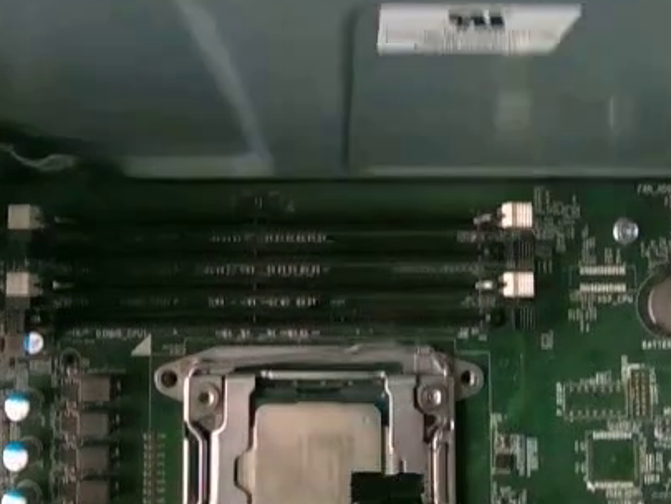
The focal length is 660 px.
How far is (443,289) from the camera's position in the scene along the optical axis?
20.6cm

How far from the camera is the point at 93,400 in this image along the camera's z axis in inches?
7.88

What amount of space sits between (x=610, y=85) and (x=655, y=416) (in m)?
0.124

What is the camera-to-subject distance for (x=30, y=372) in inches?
8.18

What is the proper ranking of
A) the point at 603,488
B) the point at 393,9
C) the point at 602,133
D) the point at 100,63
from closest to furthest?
1. the point at 393,9
2. the point at 100,63
3. the point at 602,133
4. the point at 603,488

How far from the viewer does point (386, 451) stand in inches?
7.82

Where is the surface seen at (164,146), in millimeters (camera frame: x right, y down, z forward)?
(-49, -30, 188)

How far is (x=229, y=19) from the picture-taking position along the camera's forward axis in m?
0.101

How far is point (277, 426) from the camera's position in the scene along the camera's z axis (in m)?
0.198

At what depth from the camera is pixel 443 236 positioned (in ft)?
0.682

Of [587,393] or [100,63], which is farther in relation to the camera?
[587,393]

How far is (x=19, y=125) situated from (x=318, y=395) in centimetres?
11.3

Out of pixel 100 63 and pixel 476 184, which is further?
pixel 476 184

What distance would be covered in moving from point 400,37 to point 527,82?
0.035 metres

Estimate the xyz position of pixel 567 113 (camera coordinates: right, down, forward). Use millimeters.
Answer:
(53, -31, 148)

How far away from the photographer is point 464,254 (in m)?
0.206

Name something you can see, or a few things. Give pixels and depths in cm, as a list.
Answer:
- cpu cover (202, 416): 20.2 cm
- green motherboard (613, 425): 20.6 cm

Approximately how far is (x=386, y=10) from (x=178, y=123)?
8.1 cm
